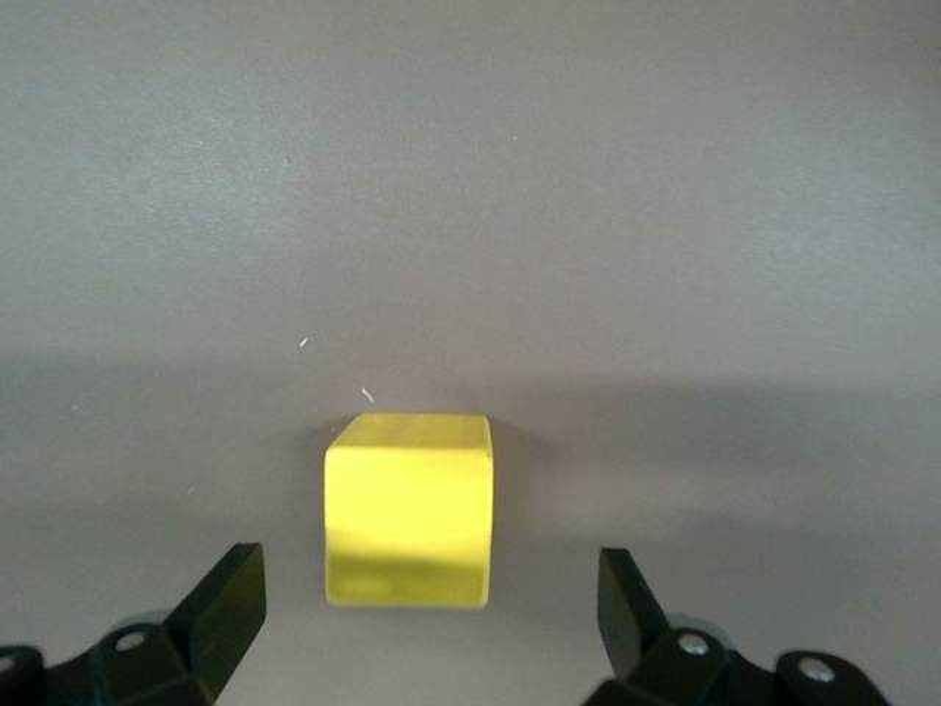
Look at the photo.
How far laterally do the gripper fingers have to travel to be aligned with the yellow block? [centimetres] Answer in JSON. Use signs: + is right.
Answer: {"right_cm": -0.8}
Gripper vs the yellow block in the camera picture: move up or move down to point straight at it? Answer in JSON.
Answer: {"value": "up"}
